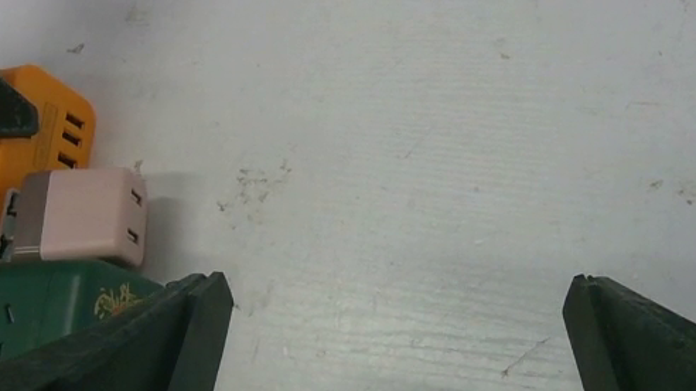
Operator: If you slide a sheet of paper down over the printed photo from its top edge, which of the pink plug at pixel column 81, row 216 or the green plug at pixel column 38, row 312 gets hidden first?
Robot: The pink plug.
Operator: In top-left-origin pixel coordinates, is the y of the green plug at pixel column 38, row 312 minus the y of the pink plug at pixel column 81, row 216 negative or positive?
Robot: Positive.
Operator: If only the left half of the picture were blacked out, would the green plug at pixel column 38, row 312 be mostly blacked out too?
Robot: Yes.
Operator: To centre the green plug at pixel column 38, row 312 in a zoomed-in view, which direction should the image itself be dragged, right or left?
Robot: Right.
